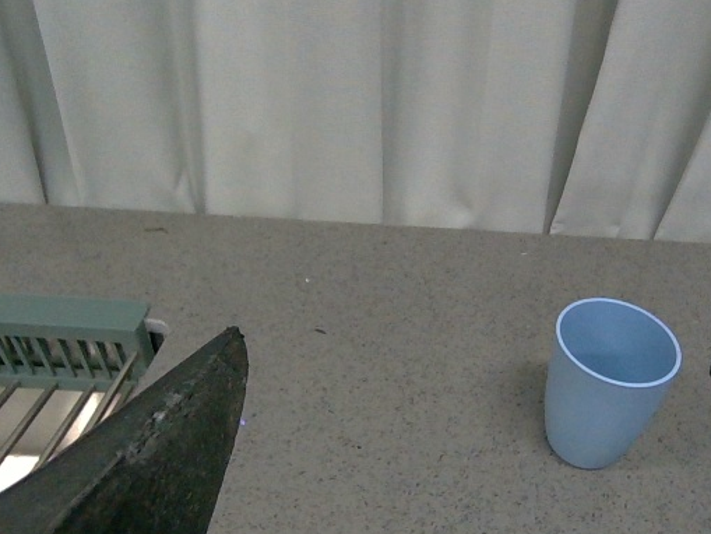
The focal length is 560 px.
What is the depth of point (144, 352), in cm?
47.8
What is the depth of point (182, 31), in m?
0.547
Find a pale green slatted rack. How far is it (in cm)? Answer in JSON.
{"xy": [87, 345], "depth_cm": 48.6}
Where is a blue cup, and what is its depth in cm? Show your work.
Pixel: (615, 362)
Opposite edges: (596, 467), (625, 302)
Size in pixels = sqrt((625 - 596)^2 + (467 - 302)^2) = 168 px
True size: about 11.7 cm
Depth = focal length * true size / size in pixels = 560 * 11.7 / 168 = 39.0 cm
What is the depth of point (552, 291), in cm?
57.0
